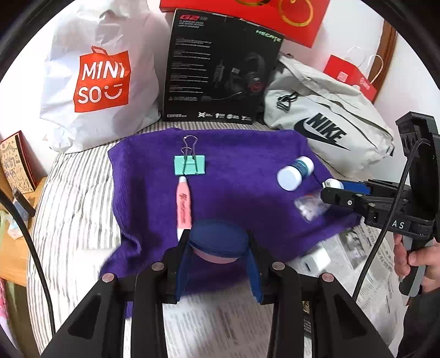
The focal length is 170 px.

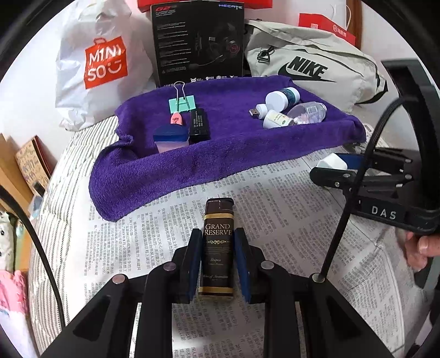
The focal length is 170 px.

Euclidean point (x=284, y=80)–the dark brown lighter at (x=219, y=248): 36.3 centimeters
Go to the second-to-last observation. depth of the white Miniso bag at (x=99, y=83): 14.4 centimeters
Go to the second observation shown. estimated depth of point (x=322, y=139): 17.9 centimeters
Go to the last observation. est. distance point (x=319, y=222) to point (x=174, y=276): 12.7 centimeters
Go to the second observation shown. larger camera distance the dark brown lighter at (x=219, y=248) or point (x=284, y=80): point (x=284, y=80)
